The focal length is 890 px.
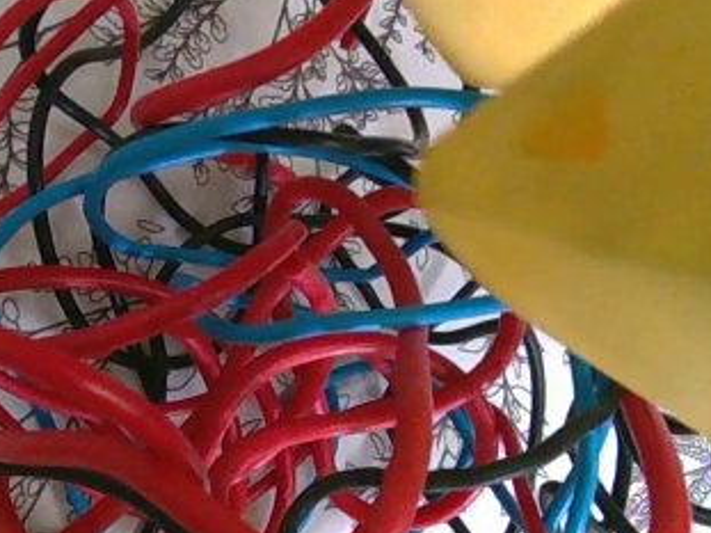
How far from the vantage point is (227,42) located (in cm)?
12.5

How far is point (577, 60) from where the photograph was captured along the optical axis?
0.155 feet

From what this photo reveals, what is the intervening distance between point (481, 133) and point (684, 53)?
1.2 cm

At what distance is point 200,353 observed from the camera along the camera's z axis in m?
0.10

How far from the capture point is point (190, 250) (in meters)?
0.12

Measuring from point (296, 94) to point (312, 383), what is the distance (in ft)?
0.16

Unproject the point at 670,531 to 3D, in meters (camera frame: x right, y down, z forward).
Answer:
(0.022, 0.019, 0.065)

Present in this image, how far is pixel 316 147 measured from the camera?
96mm

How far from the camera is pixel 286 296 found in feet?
0.32

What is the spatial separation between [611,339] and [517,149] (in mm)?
11

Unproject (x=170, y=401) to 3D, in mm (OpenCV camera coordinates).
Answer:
(-24, 17, 111)

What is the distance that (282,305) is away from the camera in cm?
9.9

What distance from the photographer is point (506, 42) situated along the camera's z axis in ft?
0.23

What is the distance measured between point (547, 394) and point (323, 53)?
0.06 meters

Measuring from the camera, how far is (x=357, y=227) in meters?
0.10

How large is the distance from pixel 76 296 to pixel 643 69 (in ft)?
0.28

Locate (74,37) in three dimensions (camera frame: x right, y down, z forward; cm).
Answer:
(-3.6, -2.9, 11.1)
